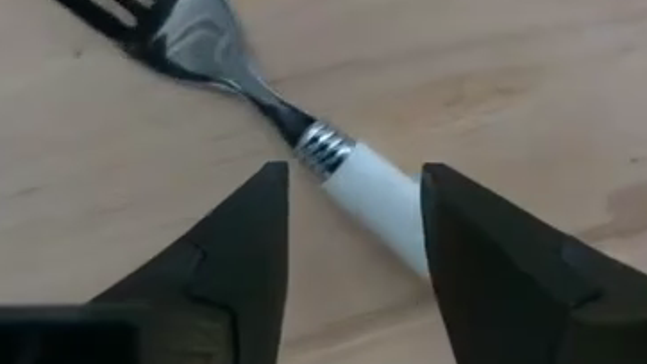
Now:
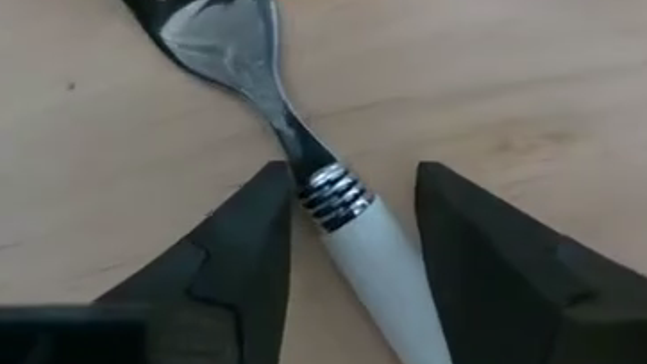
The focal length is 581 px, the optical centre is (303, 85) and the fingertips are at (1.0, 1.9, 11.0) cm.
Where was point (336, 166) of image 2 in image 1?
[318, 123]
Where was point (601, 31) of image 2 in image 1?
out of view
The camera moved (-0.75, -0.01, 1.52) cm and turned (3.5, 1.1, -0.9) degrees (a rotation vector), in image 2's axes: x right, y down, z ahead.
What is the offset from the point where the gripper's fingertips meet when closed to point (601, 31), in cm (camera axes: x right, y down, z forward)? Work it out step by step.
Match in image 1: out of view, so can't triangulate
Depth by eye ≈ 10.5 cm
Right of the camera = (x − centre x) × depth / focal length = (601 − 303) × 10.5 / 581 = 5.4 cm
Down from the camera = (y − centre y) × depth / focal length = (31 − 85) × 10.5 / 581 = -1.0 cm
Offset = (right, down, depth) − fingertips = (5.4, -1.0, 10.5) − (1.0, 1.9, 11.0) = (4.4, -2.9, -0.5) cm
Between the fingers? no
